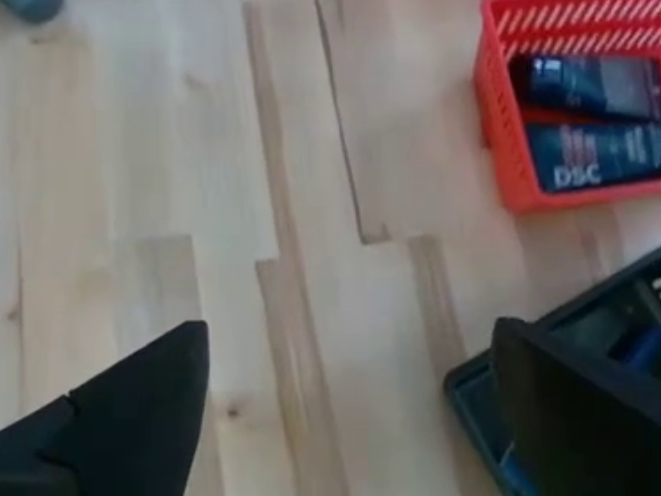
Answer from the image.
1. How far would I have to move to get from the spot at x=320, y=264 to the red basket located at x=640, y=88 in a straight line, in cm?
21.2 cm.
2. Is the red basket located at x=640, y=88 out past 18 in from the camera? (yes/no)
No.
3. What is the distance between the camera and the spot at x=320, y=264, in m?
0.306 m.
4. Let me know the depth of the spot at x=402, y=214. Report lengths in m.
0.318 m.
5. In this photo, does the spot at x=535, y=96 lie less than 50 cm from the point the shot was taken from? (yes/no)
Yes.
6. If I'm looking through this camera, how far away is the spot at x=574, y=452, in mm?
81 mm.
